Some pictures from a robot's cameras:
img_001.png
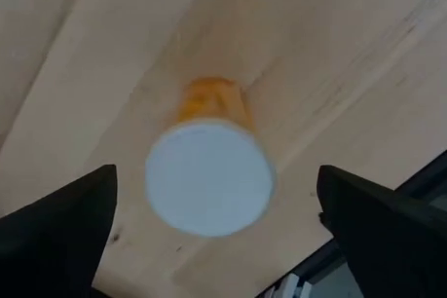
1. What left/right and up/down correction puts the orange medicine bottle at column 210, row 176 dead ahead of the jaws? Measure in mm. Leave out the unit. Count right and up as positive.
-4, +4
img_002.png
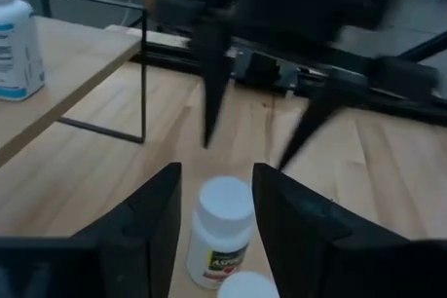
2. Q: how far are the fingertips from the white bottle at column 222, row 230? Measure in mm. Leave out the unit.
132
